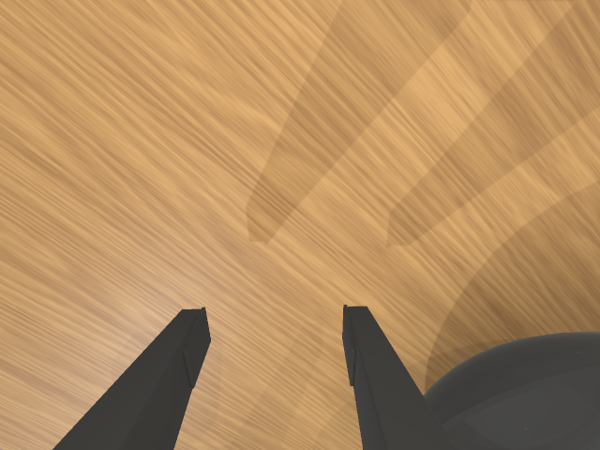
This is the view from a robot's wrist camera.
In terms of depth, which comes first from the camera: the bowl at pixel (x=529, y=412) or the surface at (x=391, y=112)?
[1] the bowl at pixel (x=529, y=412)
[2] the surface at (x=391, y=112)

[2] the surface at (x=391, y=112)

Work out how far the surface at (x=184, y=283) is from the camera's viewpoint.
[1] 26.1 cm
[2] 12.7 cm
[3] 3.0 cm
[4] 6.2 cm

[2] 12.7 cm

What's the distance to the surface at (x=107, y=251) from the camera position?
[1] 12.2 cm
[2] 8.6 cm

[1] 12.2 cm

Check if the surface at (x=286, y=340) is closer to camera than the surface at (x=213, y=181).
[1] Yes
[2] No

[2] No

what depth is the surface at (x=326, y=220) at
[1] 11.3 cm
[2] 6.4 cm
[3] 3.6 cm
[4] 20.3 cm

[1] 11.3 cm

